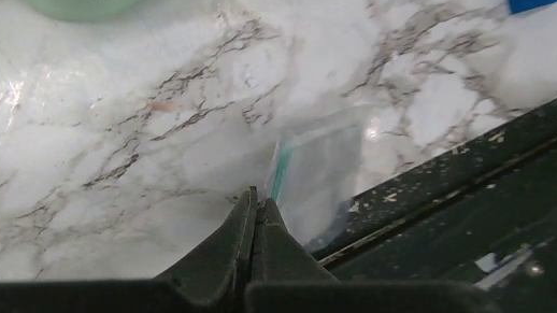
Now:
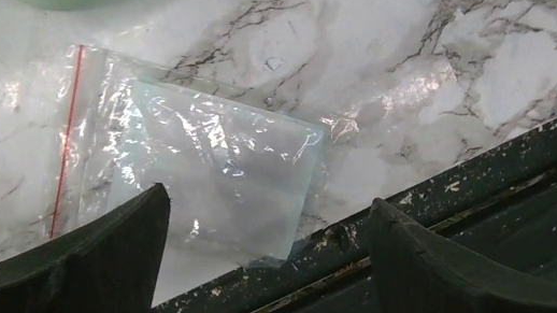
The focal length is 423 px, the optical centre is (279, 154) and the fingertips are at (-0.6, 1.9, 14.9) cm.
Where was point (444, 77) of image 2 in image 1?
[384, 104]
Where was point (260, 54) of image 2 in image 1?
[241, 74]
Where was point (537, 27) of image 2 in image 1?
[450, 70]
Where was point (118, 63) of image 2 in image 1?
[118, 73]
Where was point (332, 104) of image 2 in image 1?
[298, 120]
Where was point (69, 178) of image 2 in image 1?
[60, 174]
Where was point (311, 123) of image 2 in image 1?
[280, 134]
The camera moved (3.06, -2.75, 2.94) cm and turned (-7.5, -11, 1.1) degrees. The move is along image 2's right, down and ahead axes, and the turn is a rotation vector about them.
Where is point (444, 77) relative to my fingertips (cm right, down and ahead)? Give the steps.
Same point in image 1: (384, 104)
Lens distortion: small
With the camera's turn undone = (384, 104) rotated by (7.5, 11, -1.1) degrees = (478, 38)
Disparity in y = 38 - 77 = -39 px
Pixels from centre = 38 - 154 = -116 px
Depth = (focal length * move down - pixels from centre * move ahead) / disparity = (423 * (-2.75) - (-116) * 2.94) / (-39) = (-1163.25 - (-341.04)) / (-39) = -822.21 / (-39) = 21.1 cm
Right of the camera = (x - centre x) * depth / focal length = (444 - 279) * 21.1 / 423 = 8.2 cm
Down from the camera = (y - centre y) * depth / focal length = (77 - 154) * 21.1 / 423 = -3.8 cm
Offset = (right, down, depth) - fingertips = (8.2, -3.8, 21.1) - (-0.6, 1.9, 14.9) = (8.8, -5.7, 6.2) cm
Is that point where the fingertips would close? no
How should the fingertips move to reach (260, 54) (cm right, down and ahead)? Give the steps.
Same point in image 1: (241, 74)
Lens distortion: small
With the camera's turn undone = (241, 74) rotated by (7.5, 11, -1.1) degrees = (321, 15)
Disparity in x = 321 - 260 = 61 px
Pixels from centre = 321 - 279 = 42 px
Depth = (focal length * move right - pixels from centre * move ahead) / disparity = (423 * 3.06 - 42 * 2.94) / 61 = (1294.38 - 123.48) / 61 = 1170.9 / 61 = 19.2 cm
Right of the camera = (x - centre x) * depth / focal length = (260 - 279) * 19.2 / 423 = -0.9 cm
Down from the camera = (y - centre y) * depth / focal length = (54 - 154) * 19.2 / 423 = -4.5 cm
Offset = (right, down, depth) - fingertips = (-0.9, -4.5, 19.2) - (-0.6, 1.9, 14.9) = (-0.3, -6.4, 4.3) cm
Is that point where the fingertips would close? no
